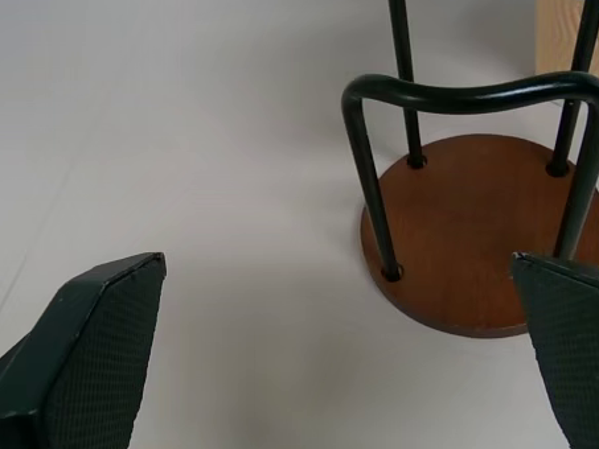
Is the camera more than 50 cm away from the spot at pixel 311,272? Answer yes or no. no
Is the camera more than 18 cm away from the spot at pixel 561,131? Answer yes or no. yes
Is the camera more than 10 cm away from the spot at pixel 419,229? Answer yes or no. yes
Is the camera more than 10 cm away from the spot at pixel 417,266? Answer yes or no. yes
